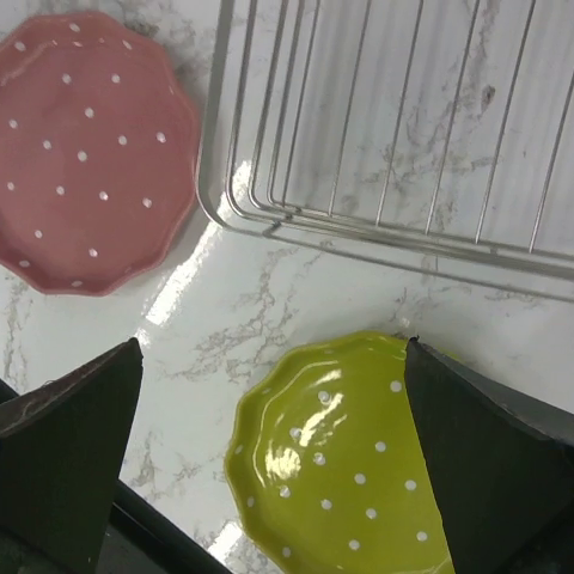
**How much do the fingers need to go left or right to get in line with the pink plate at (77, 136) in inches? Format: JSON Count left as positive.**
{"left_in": 5.6}

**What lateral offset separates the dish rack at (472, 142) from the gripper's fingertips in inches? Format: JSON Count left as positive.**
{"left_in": -4.9}

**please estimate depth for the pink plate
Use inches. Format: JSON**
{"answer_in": 13.3}

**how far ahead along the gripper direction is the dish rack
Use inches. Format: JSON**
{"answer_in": 6.9}

